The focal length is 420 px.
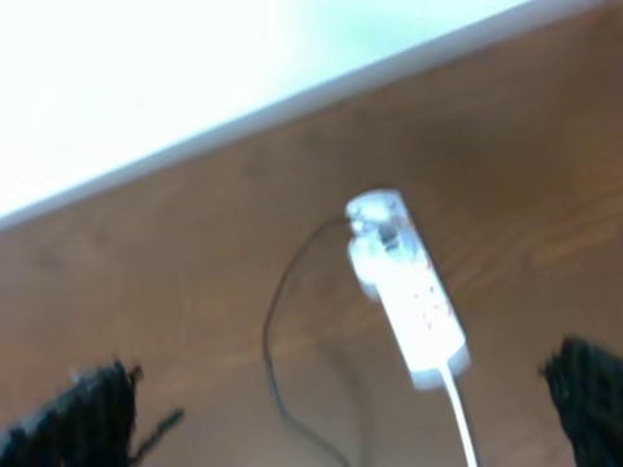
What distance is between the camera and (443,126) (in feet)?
1.803

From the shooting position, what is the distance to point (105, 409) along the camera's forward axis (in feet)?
0.281

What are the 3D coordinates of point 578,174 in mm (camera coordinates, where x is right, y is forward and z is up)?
(319, 487, 71)

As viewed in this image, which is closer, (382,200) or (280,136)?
(382,200)

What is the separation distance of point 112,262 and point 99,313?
70 millimetres

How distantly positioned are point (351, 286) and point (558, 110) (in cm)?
34.6

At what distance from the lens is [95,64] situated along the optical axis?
49.7 centimetres

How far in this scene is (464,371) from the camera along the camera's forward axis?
435 mm

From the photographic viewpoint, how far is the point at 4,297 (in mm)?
613

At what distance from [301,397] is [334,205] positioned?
0.234 m

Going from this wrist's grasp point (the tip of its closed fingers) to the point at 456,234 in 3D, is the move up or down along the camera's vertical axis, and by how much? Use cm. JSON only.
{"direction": "up", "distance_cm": 3.4}

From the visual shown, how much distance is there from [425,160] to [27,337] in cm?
58.0

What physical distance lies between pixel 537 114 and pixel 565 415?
1.742 ft

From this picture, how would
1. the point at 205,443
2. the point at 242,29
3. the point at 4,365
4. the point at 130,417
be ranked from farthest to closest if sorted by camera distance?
1. the point at 4,365
2. the point at 242,29
3. the point at 205,443
4. the point at 130,417

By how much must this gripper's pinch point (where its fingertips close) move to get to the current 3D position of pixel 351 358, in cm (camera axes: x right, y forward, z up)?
(4.1, 37.3, -10.5)

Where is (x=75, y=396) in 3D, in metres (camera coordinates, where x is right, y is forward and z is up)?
(-0.043, 0.078, -0.030)

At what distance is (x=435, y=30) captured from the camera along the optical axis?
23.21 inches

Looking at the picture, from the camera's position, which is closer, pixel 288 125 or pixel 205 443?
pixel 205 443

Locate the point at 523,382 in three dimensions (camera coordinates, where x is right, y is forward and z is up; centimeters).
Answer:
(21.6, 41.7, -15.1)

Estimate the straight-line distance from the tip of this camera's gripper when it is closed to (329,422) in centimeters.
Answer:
39.1

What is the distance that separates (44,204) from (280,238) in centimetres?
39.4

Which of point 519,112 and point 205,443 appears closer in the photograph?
point 205,443

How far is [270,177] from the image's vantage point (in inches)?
22.93

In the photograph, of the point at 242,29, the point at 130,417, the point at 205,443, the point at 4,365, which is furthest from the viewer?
the point at 4,365

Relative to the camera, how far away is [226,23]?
0.496 metres

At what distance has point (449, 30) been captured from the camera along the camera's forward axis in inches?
23.47

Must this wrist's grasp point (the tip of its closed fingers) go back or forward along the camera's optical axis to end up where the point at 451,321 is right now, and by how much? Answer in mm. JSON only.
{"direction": "forward", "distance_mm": 346}
